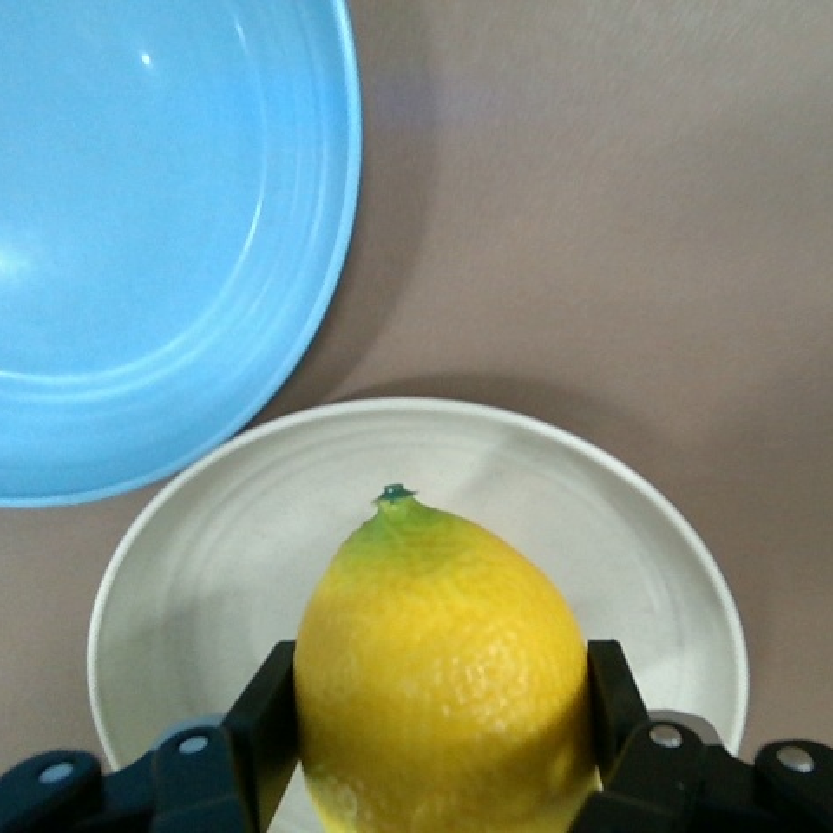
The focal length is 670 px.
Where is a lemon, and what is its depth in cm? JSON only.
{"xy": [441, 658], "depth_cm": 11.7}
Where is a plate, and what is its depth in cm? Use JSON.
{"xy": [148, 160], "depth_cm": 18.1}
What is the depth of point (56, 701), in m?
0.24
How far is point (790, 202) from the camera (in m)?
0.18
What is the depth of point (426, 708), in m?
0.11
